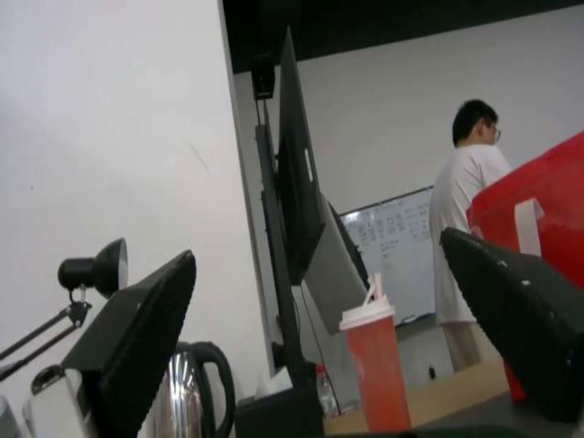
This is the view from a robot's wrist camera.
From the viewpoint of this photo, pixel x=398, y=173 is 3.0 m away.
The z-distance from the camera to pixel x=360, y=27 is 3.2 m.
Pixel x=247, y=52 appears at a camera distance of 3.1 m.
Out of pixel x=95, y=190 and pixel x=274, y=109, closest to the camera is pixel x=95, y=190.
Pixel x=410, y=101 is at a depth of 3.1 m.
